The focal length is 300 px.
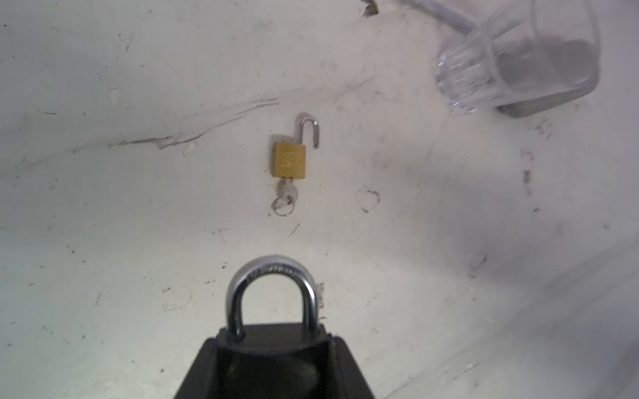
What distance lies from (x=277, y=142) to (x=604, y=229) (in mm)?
446

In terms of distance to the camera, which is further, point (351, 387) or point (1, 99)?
point (1, 99)

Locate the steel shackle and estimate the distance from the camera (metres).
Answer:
(235, 311), 0.094 metres

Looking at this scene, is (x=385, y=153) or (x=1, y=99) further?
(x=385, y=153)

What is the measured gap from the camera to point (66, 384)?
0.529 ft

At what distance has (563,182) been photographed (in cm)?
40.6

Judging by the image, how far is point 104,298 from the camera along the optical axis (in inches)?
6.75

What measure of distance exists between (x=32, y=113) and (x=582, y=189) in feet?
1.82

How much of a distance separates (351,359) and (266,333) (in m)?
0.03

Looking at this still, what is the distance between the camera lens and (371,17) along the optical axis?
0.922 feet

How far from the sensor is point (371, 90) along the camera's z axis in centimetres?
27.6

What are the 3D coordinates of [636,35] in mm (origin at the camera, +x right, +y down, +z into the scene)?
(464, -230, 518)

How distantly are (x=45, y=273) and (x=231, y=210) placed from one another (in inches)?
4.47

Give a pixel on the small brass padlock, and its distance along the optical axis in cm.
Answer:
(289, 159), 22.3 cm

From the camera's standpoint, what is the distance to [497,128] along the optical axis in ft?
1.17

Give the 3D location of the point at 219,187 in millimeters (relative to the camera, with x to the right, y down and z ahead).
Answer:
(-71, -8, 208)

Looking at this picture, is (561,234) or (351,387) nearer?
(351,387)

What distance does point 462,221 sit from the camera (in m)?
0.32

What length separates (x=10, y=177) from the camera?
0.493 ft
